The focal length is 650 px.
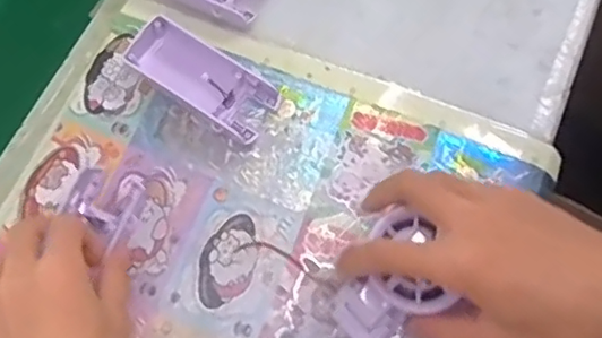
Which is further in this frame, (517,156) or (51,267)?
(517,156)

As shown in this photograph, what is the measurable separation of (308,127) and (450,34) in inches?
5.28

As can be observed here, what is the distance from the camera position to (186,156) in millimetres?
452

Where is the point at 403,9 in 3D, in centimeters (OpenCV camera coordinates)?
(7.8, -12.3, 49.0)

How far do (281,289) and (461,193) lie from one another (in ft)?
0.440

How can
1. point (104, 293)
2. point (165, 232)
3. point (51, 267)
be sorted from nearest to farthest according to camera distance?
point (51, 267)
point (104, 293)
point (165, 232)

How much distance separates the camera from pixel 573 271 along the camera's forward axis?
0.339 metres

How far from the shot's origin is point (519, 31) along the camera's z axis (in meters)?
0.487

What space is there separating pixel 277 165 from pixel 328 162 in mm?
35

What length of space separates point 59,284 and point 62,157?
138 millimetres

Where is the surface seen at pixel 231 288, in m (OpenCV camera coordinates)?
(-0.046, 0.075, 0.428)

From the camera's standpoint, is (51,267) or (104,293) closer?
(51,267)

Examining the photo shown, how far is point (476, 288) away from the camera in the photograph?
0.348 meters

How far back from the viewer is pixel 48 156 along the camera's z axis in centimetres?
44.7

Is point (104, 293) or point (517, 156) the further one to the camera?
point (517, 156)

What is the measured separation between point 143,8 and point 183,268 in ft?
0.642

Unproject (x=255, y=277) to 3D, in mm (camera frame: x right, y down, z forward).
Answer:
(-31, 68, 431)

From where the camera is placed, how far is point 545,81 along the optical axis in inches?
18.72

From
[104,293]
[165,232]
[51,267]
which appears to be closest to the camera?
[51,267]

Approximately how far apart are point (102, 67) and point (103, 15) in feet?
0.168

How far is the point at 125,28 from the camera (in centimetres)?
47.1

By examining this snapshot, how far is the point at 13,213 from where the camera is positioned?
1.424 ft

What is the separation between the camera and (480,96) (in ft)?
1.544
